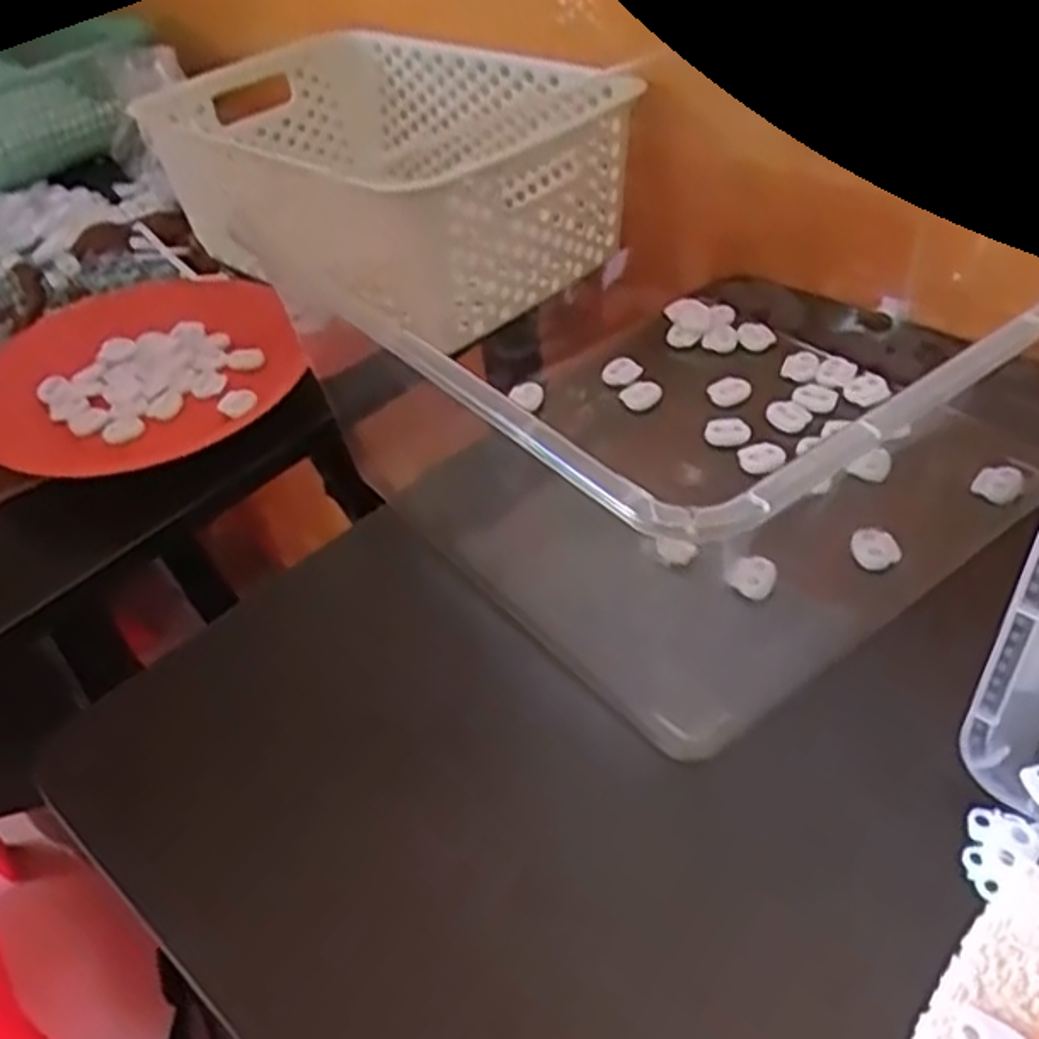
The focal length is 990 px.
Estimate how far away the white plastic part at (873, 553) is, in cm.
42.9
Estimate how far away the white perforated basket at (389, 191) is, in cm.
69.4
